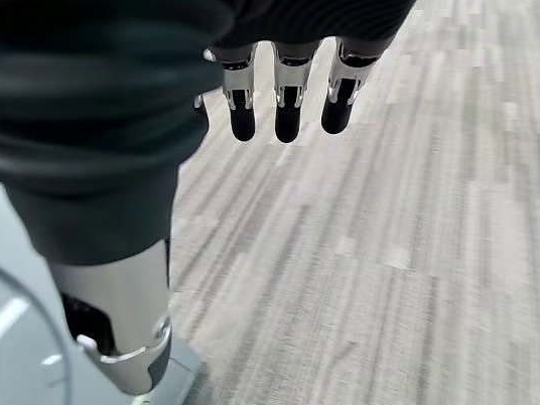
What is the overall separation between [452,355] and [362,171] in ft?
1.493

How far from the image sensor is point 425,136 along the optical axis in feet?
2.845

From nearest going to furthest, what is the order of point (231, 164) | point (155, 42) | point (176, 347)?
point (155, 42), point (176, 347), point (231, 164)

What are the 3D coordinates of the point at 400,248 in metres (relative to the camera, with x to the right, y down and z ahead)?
(0.265, 0.094, 0.662)

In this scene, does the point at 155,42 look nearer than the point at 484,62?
Yes

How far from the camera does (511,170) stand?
29.08 inches

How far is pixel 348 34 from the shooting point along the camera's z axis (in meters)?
0.096

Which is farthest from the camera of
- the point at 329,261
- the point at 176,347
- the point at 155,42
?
the point at 329,261

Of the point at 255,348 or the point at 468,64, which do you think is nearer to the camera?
the point at 255,348

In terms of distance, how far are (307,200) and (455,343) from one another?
0.418m

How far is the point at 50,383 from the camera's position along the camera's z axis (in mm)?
299

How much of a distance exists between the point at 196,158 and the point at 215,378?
0.690m

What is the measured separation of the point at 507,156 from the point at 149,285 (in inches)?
35.93

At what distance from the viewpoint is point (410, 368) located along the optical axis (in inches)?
20.32

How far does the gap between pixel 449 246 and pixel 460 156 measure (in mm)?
271

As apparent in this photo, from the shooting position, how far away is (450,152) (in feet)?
2.661

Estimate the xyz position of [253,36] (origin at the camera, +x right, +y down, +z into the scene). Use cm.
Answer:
(-0.5, -4.8, 9.4)

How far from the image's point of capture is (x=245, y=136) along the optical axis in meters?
0.207

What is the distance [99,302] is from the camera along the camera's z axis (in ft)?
0.201

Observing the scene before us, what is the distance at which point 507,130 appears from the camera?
821mm

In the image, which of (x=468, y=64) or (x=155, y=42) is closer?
(x=155, y=42)

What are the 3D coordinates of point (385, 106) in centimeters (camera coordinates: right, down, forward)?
(34.3, -28.8, 98.1)

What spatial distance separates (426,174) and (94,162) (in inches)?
33.01
